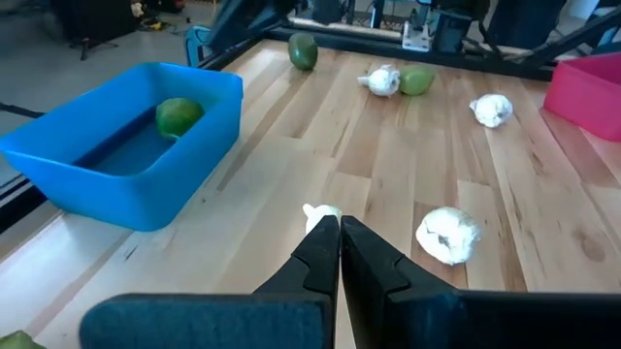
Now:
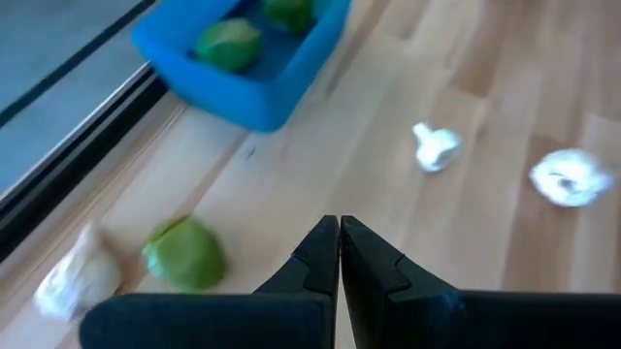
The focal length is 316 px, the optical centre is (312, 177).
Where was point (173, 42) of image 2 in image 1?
[55, 152]
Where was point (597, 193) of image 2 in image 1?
[471, 245]
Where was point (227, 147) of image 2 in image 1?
[104, 251]
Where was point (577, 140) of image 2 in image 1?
[453, 202]
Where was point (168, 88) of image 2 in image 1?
[46, 199]
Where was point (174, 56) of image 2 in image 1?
[40, 159]
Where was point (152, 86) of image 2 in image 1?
[26, 197]
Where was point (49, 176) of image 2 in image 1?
out of view
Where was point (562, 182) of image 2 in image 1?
[439, 240]
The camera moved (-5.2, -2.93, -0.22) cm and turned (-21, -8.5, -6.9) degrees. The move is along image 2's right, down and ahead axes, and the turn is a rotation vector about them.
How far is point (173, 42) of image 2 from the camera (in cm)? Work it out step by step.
In image 1: (55, 152)
Lens distortion: small
With the camera's turn undone = (55, 152) rotated by (21, 8.5, 6.9) degrees = (113, 6)
Disparity in x = 113 − 173 = -60 px
Pixels from centre = 113 − 312 = -199 px
Depth = (focal length × move right − pixels from centre × move ahead) / disparity = (316 × (-5.2) − (-199) × (-0.22)) / (-60) = (-1643.2 − 43.78) / (-60) = -1686.98 / (-60) = 28.1 cm
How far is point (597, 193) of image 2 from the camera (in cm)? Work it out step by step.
In image 1: (471, 245)
Lens distortion: small
With the camera's turn undone = (471, 245) rotated by (21, 8.5, 6.9) degrees = (527, 152)
Disparity in x = 527 − 597 = -70 px
Pixels from centre = 527 − 312 = 215 px
Depth = (focal length × move right − pixels from centre × move ahead) / disparity = (316 × (-5.2) − 215 × (-0.22)) / (-70) = (-1643.2 − (-47.3)) / (-70) = -1595.9 / (-70) = 22.8 cm
